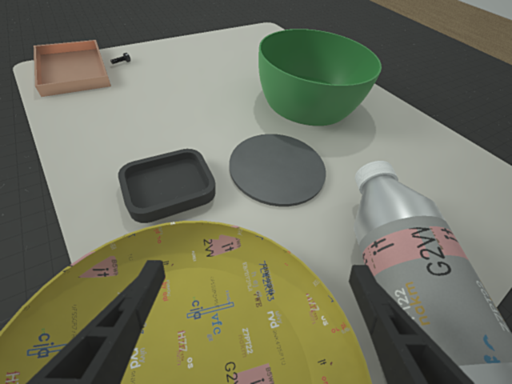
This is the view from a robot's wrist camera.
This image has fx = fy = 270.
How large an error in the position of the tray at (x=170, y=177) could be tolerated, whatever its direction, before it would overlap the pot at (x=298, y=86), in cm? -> about 10.7 centimetres
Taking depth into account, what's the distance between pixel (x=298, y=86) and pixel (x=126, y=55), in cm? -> about 24.3 centimetres
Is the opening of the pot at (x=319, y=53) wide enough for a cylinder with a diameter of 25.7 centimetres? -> no
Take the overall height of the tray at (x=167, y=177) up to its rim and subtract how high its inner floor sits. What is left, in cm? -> about 0.8 centimetres
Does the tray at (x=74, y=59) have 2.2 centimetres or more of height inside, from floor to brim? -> no
